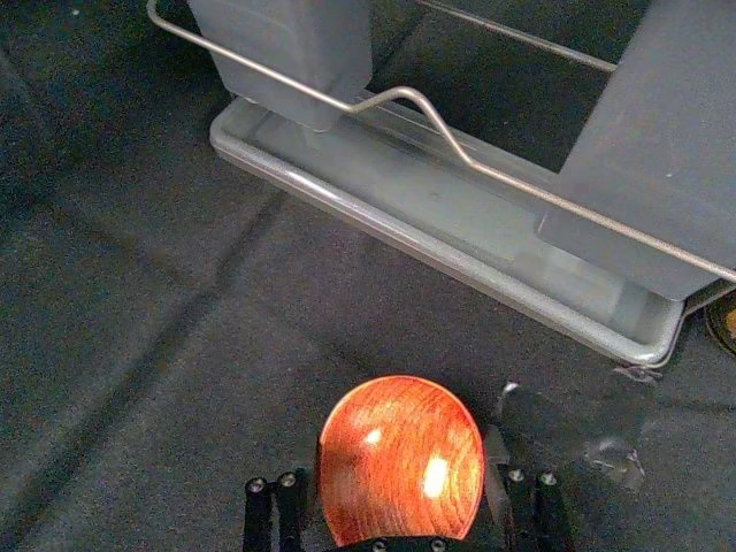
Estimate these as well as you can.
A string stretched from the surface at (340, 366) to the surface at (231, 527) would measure 8 centimeters.
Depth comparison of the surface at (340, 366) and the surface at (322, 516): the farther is the surface at (340, 366).
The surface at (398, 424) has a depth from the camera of 17 centimeters.
